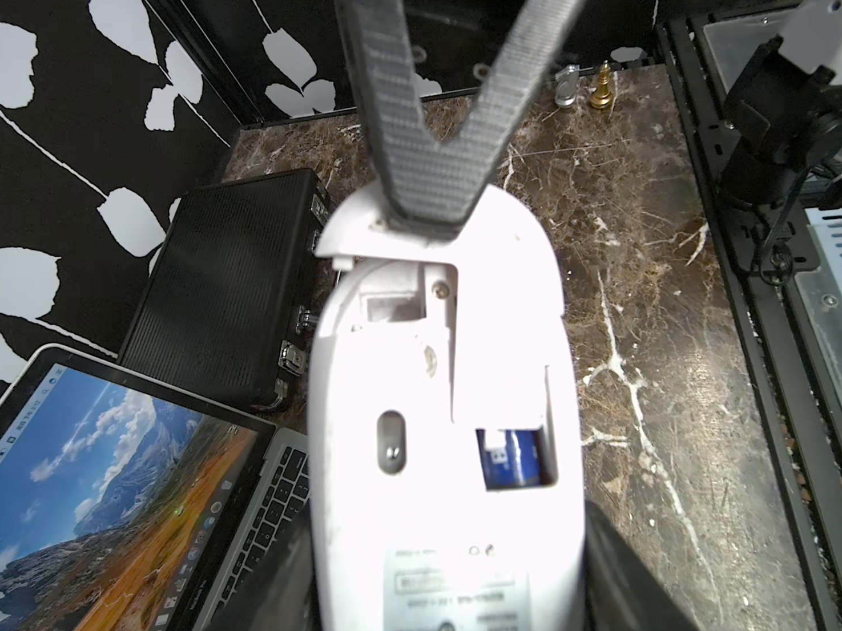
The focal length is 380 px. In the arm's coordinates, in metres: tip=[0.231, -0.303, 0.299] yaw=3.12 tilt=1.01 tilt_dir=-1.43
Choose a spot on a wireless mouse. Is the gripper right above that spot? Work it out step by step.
Wireless mouse: pixel (446, 383)
Where the gripper would land: (450, 517)
Offset right in the picture: about 0.008 m
Offset up in the picture: about 0.021 m
Picture right, in the arm's axes = (cos(yaw), sin(yaw)) = (cos(3.12), sin(3.12)) = (-1.000, 0.022)
Picture up, in the arm's axes = (-sin(yaw), cos(yaw)) = (-0.022, -1.000)
Move = offset right * picture right + offset up * picture up = 0.008 * (-1.000, 0.022) + 0.021 * (-0.022, -1.000) = (-0.008, -0.021) m
New position = tip + move = (0.231, -0.303) + (-0.008, -0.021) = (0.223, -0.324) m
Length of the move = sqrt((-0.008)^2 + (-0.021)^2) = 0.022 m
Lined up (within 0.02 m)? 0.022 >= 0.02, so no
